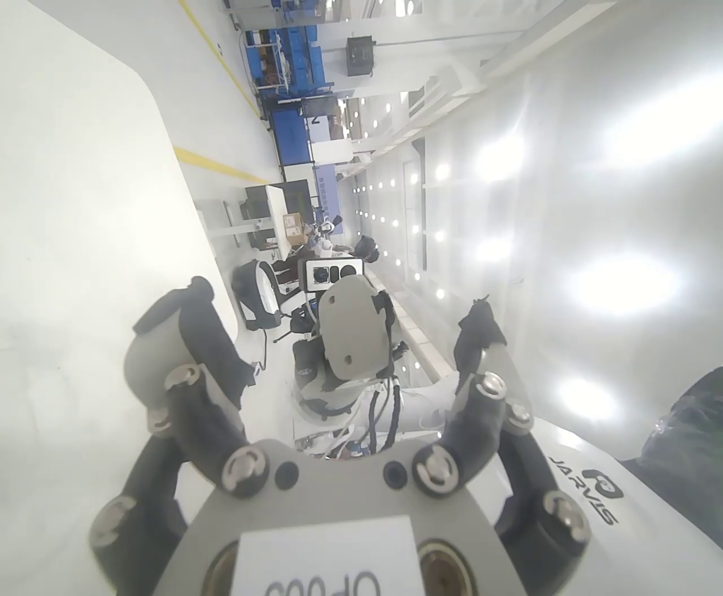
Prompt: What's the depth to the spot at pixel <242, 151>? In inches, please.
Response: 135.6 inches.

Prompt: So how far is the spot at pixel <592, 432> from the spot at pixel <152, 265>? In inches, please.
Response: 164.3 inches.

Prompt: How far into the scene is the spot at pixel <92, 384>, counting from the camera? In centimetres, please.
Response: 24.5 centimetres.

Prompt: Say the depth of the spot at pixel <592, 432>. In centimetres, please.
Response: 280.1 centimetres.

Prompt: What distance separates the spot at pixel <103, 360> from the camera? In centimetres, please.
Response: 26.1 centimetres.

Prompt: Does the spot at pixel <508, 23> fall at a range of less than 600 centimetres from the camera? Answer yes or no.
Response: Yes.

